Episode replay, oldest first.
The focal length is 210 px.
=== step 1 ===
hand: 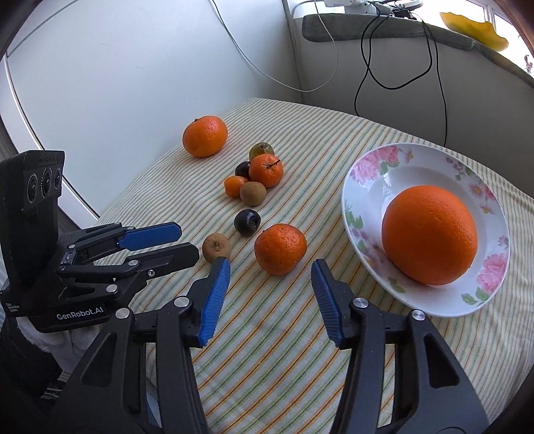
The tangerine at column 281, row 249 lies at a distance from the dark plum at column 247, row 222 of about 5 cm.
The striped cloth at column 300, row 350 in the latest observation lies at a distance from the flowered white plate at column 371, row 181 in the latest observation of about 16 cm.
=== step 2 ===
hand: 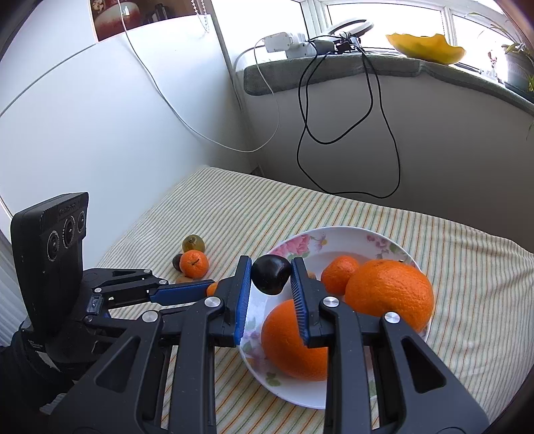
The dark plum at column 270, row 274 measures 2 cm across.
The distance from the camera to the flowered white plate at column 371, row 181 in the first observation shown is 17 cm.
